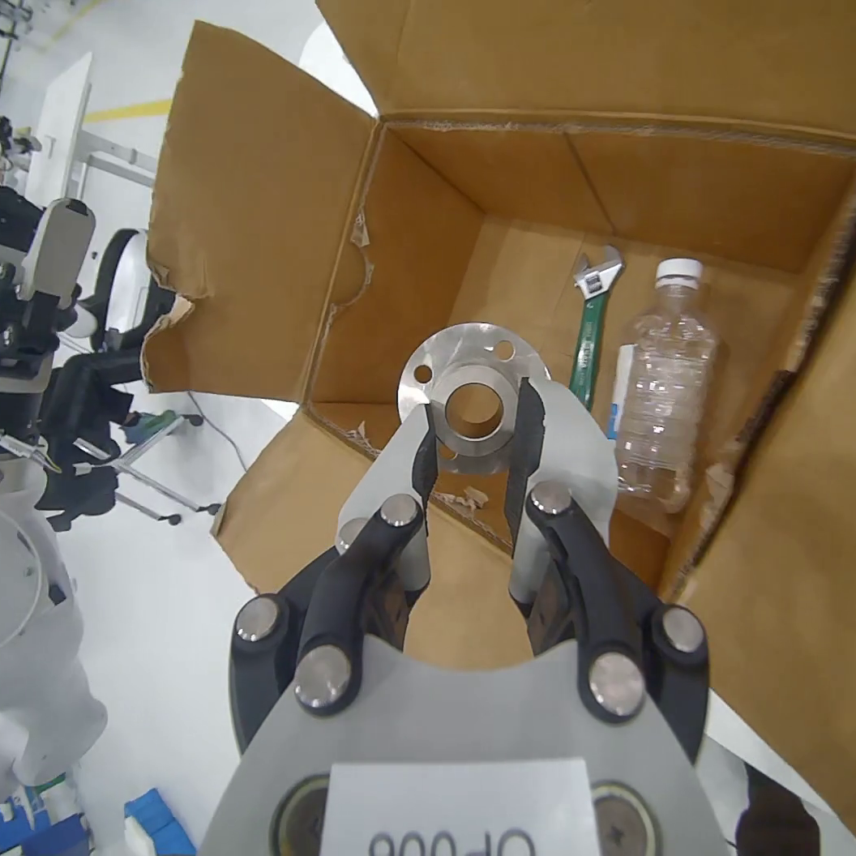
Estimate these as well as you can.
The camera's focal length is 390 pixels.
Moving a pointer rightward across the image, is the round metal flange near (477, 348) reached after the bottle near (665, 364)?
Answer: No.
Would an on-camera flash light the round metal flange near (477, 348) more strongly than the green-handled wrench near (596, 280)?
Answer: Yes.
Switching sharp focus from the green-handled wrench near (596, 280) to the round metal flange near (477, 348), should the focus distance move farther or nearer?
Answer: Nearer.
